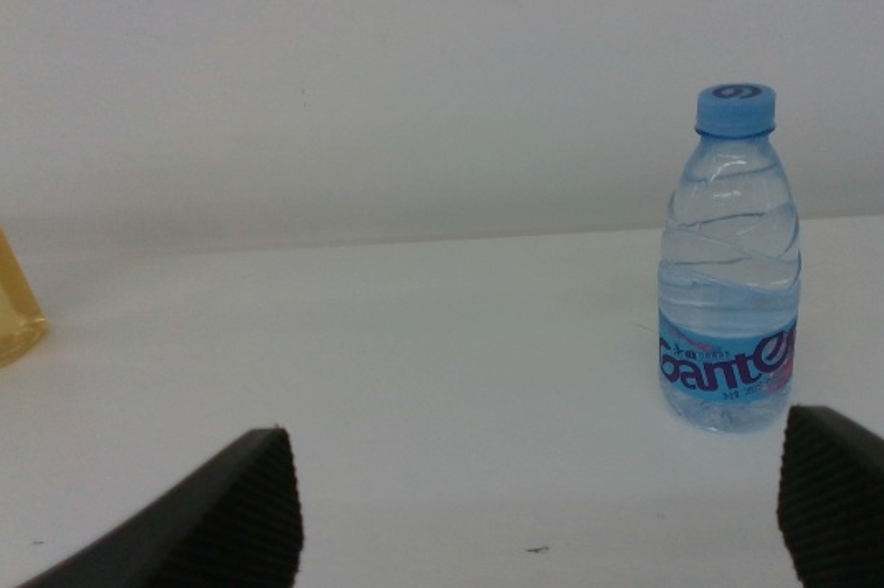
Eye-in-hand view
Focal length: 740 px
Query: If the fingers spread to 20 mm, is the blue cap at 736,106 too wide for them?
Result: yes
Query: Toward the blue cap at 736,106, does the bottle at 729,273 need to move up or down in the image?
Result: up
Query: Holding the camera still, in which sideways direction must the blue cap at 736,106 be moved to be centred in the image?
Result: left
